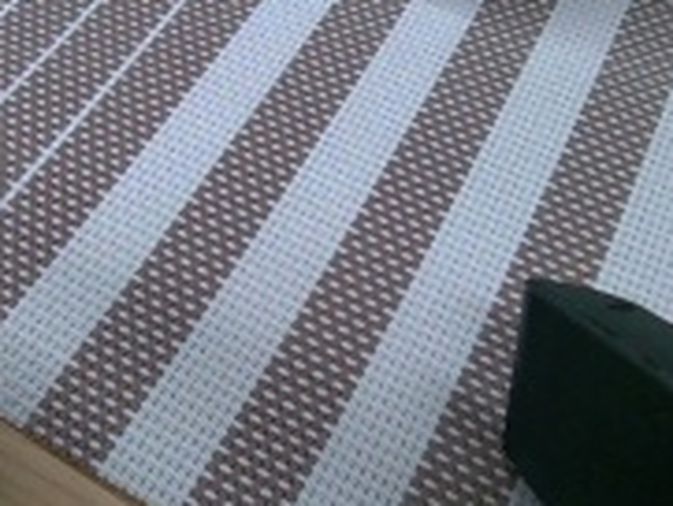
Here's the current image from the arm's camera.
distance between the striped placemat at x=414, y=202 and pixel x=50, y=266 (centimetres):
5.6
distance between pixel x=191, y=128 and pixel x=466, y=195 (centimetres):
4.4
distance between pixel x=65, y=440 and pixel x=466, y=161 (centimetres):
7.5
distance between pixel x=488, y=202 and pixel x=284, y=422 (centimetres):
4.9
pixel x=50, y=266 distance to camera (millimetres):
112
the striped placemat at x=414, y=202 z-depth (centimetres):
12.9
